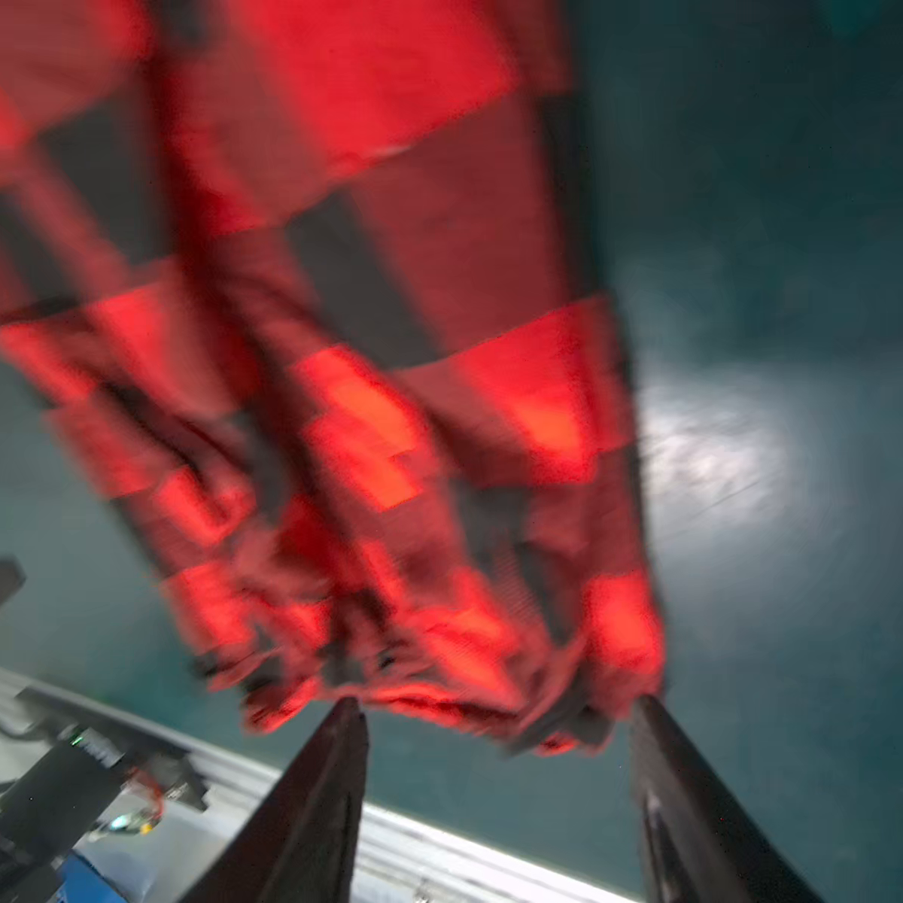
(1) How far must I push the gripper forward so the fingertips line up with the shirt at (374,352)?
Solution: ~7.6 cm
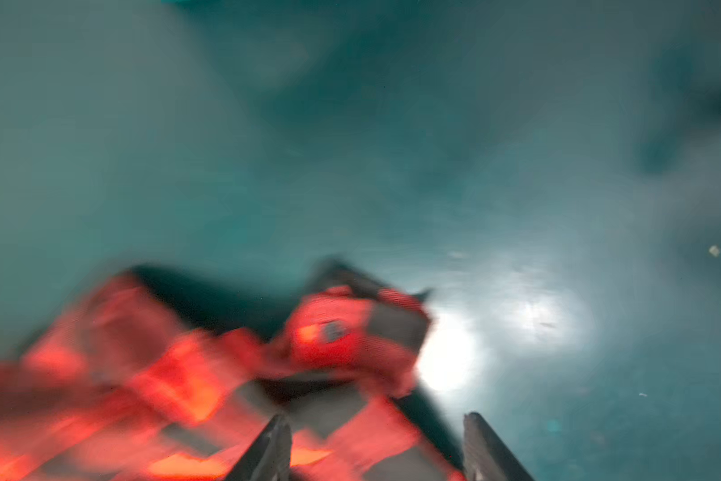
(2) How far must I push the gripper forward so the fingertips line up with the shirt at (341,334)?
Solution: ~6.7 cm
